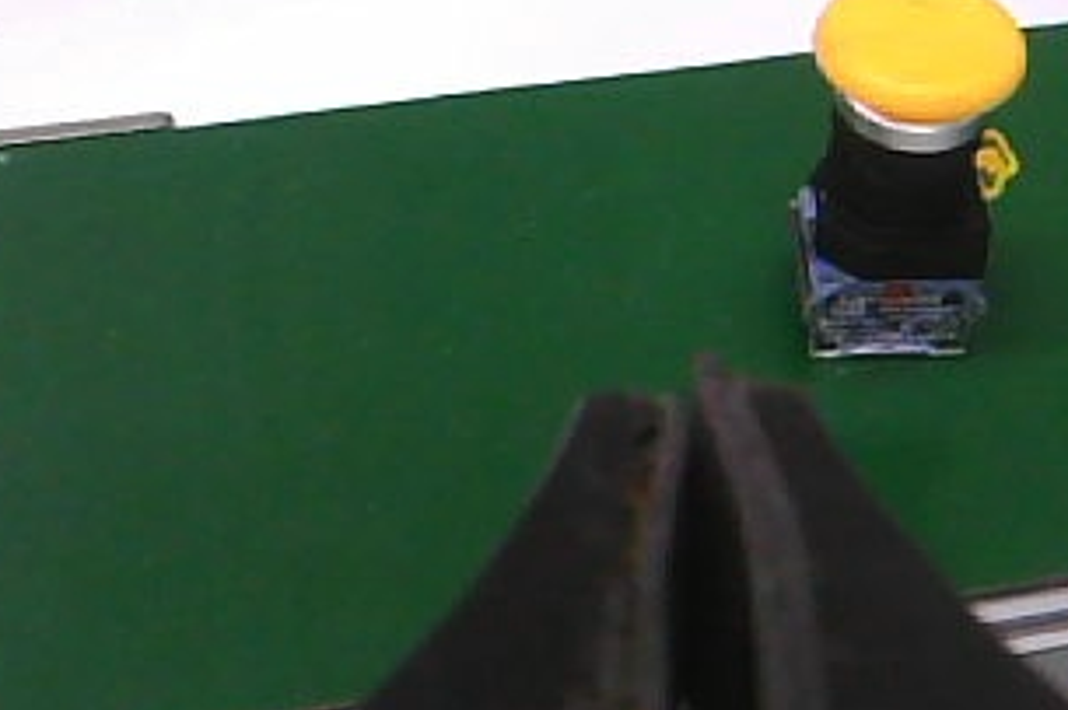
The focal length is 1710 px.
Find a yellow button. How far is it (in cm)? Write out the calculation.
Position in the image: (922, 47)
Edge pixels: (817, 48), (1024, 48)
Apparent span = 1024 - 817 = 207 px
True span ≈ 3.6 cm
Depth = focal length × true span / apparent span = 1710 × 3.6 / 207 = 29.7 cm
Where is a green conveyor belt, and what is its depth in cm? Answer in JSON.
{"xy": [152, 428], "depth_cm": 32.9}
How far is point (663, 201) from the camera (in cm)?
37.8
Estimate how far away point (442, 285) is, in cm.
35.8
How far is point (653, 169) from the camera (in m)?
0.39
